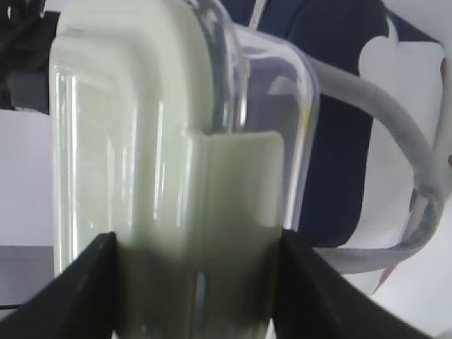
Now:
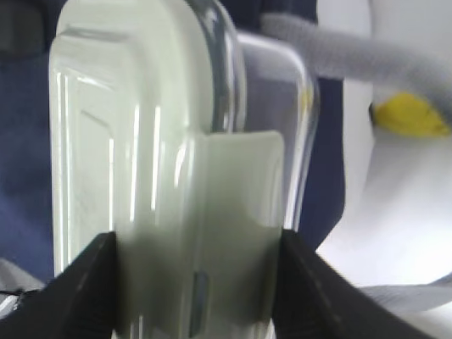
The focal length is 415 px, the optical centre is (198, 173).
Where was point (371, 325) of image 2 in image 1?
on the gripper
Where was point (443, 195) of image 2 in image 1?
out of view
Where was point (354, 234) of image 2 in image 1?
[425, 271]
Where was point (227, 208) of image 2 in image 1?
moved
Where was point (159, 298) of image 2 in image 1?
moved
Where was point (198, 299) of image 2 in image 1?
moved
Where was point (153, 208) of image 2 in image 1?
moved
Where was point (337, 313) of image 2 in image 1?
on the gripper
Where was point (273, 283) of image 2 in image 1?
on the gripper
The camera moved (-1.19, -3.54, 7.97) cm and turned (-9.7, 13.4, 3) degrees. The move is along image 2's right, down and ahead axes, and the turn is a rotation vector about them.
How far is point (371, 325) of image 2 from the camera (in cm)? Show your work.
Same point in image 1: it moves with the camera, so can't triangulate
Depth ≈ 7.3 cm
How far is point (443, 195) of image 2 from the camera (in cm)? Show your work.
Same point in image 1: out of view, so can't triangulate
Depth ≈ 27.7 cm
